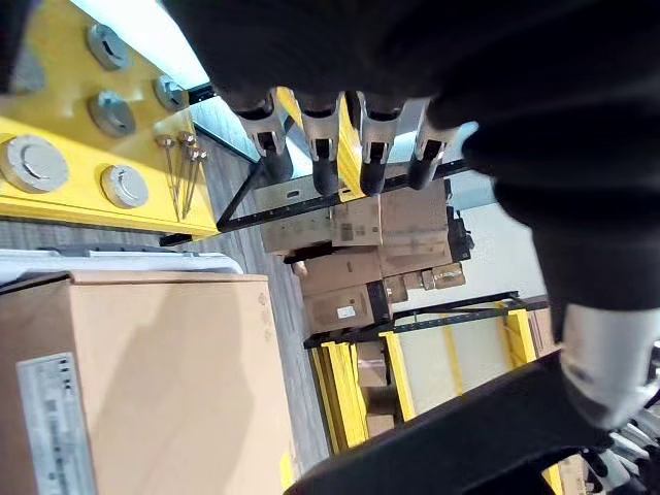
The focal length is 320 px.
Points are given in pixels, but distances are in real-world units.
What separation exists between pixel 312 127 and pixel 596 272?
0.356ft

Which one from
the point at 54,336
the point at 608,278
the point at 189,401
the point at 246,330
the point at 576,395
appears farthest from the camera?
the point at 246,330

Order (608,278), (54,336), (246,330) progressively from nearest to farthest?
(608,278), (54,336), (246,330)

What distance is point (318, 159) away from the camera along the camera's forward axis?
152mm

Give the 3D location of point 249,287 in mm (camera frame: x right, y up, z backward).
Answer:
(-124, -29, -454)

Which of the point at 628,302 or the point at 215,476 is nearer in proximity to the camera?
the point at 628,302

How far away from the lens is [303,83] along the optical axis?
0.076 m

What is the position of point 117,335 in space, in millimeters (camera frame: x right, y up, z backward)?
(-159, -50, -235)

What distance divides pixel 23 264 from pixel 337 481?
24.9cm

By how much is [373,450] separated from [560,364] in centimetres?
10.7

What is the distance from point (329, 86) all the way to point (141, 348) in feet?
0.831

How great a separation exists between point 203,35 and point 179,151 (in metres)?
0.862

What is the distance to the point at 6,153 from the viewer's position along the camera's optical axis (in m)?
0.442

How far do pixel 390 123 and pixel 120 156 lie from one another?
0.709 meters

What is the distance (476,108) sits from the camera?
0.064m

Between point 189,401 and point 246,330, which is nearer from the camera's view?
point 189,401

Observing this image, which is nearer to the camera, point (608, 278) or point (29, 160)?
point (608, 278)

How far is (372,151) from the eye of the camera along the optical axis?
0.148m

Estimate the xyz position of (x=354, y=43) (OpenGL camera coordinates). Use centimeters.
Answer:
(0.3, 4.1, -6.0)

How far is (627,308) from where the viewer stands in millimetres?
91

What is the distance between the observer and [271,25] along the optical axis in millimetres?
60

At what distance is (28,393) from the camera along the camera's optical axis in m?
0.212

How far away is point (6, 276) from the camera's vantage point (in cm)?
21.1
